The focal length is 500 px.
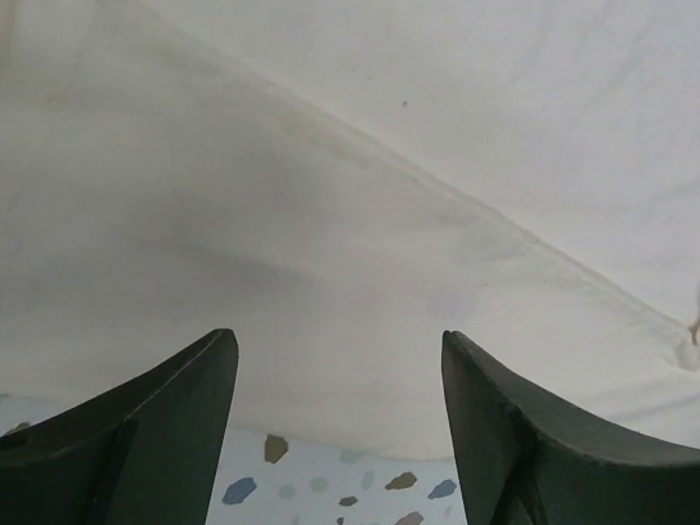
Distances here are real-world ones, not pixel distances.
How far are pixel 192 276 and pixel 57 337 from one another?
0.05 meters

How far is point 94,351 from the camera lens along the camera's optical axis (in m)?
0.18

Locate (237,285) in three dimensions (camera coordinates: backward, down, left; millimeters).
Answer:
(-196, 9, 44)

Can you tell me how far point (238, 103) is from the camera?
17.5 cm

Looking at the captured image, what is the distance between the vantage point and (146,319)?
186mm

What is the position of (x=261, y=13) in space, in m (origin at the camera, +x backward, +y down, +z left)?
(-0.169, -0.084, 0.030)

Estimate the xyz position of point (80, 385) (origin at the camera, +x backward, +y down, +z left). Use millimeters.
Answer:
(-183, 44, 97)

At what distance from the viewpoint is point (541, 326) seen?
0.898ft

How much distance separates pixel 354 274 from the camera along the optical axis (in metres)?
0.22

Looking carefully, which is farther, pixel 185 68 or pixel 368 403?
pixel 368 403

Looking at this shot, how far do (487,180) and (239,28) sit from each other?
12.4cm

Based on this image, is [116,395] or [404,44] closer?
[116,395]

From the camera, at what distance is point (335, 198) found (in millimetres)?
201

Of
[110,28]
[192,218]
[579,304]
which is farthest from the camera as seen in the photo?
[579,304]

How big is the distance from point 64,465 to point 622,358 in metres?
0.33

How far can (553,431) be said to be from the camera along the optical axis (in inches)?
2.98

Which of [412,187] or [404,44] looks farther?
[412,187]

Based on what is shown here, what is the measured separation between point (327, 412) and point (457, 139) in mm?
136

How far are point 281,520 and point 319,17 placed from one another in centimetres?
22.1

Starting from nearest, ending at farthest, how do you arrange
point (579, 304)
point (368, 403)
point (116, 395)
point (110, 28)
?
point (116, 395)
point (110, 28)
point (368, 403)
point (579, 304)

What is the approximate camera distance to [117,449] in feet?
0.25

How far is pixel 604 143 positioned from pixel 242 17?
187 mm

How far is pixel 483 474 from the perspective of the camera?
10.0 centimetres
